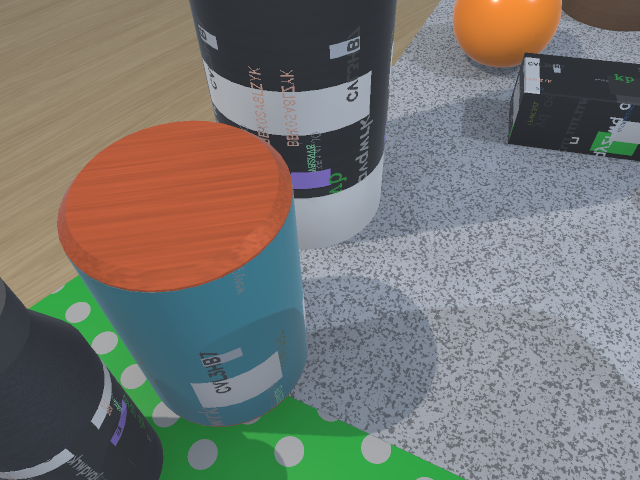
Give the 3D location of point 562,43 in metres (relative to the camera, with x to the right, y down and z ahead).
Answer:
(0.193, -0.157, 0.414)

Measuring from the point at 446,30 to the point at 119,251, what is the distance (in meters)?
0.374

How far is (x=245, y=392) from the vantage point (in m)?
0.201

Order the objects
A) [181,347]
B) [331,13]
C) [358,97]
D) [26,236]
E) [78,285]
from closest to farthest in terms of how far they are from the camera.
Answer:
[181,347]
[331,13]
[358,97]
[78,285]
[26,236]

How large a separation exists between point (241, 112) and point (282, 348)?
0.102 metres

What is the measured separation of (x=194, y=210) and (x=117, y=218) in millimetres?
23

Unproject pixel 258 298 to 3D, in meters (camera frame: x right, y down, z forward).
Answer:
(-0.019, 0.018, 0.164)

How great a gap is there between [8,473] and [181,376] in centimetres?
5.7

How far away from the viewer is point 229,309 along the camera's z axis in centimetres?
15.8

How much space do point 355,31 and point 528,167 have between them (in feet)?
0.573

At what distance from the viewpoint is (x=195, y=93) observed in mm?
2015

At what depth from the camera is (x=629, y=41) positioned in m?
0.413

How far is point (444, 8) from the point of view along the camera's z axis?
457mm

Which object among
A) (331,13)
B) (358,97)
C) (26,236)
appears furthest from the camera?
(26,236)

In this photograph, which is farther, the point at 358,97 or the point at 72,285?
the point at 72,285

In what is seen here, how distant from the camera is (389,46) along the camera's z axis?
223 mm

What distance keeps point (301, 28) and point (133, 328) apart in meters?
0.120

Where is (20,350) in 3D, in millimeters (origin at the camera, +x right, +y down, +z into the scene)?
(-76, 28, 131)

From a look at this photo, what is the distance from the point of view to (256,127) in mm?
227

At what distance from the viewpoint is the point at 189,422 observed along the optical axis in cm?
22.7

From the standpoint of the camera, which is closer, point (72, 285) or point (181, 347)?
point (181, 347)

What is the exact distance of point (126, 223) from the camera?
15.3cm
